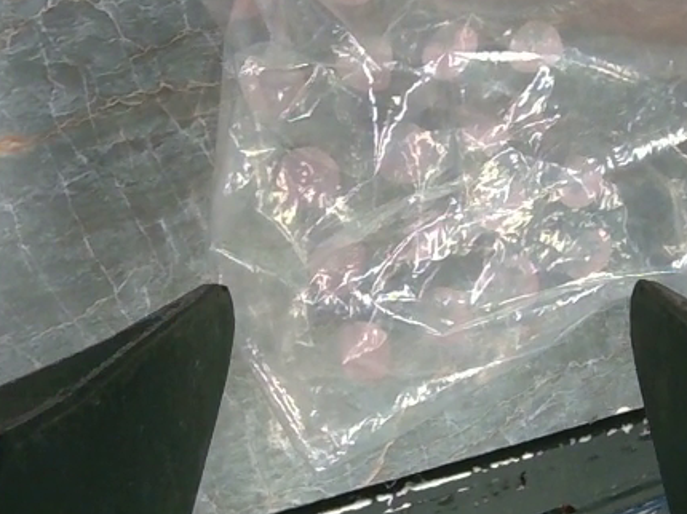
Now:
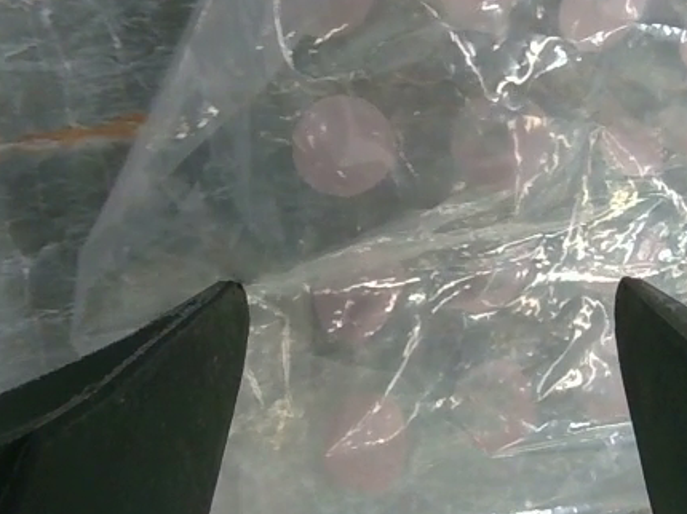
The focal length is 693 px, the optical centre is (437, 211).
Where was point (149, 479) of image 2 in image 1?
on the gripper
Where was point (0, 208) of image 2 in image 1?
out of view
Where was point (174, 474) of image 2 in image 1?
on the gripper
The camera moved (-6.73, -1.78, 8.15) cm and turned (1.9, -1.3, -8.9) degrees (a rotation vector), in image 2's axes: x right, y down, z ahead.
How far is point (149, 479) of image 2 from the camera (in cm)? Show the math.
Same point in image 1: it moves with the camera, so can't triangulate
Depth ≈ 9.8 cm
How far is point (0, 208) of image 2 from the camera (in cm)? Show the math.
Same point in image 1: out of view, so can't triangulate
Depth ≈ 14.5 cm
